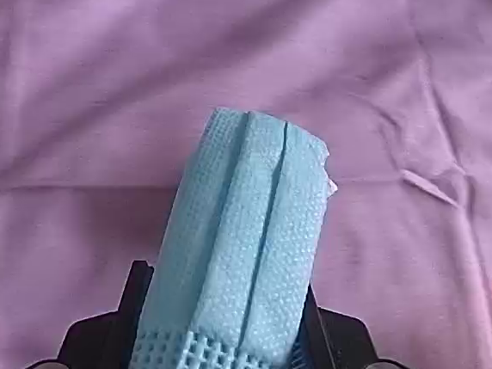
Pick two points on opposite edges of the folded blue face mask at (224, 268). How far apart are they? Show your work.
Real size ≈ 3.1 cm
Edges: (159, 253), (307, 289)
Size in the image = √((307 − 159)² + (289 − 253)²) = 152 px
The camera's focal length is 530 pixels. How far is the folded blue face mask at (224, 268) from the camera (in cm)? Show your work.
Depth = focal length × real size / size in the image = 530 × 3.1 / 152 = 10.8 cm
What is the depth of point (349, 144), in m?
0.26
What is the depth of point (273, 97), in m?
0.26
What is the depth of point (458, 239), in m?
0.25
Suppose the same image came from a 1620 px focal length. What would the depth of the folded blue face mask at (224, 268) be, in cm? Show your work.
Depth = focal length × real size / size in the image = 1620 × 3.1 / 152 = 33.0 cm
